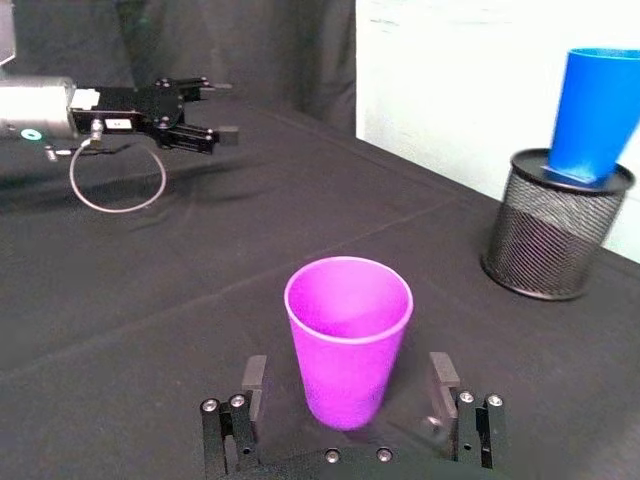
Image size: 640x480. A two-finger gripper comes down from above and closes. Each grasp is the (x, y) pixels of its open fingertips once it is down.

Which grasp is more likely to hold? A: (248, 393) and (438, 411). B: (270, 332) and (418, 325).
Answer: B

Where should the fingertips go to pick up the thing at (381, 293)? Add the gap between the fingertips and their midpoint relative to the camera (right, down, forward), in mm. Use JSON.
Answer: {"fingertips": [[267, 329], [427, 342]], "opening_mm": 84, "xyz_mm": [14, 50, 207]}

